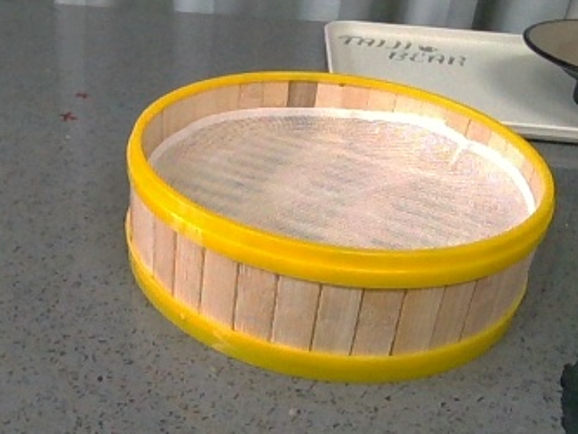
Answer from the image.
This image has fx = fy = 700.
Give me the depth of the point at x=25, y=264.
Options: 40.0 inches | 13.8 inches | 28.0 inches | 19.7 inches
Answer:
13.8 inches
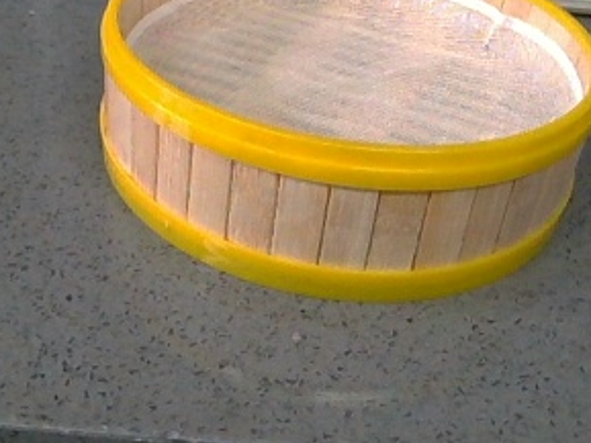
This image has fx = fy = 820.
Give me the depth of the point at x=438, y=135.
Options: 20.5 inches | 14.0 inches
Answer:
14.0 inches
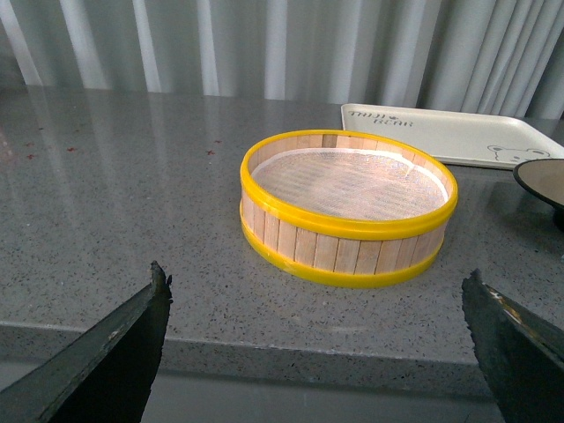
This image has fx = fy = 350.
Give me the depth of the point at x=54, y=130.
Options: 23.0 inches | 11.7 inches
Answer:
23.0 inches
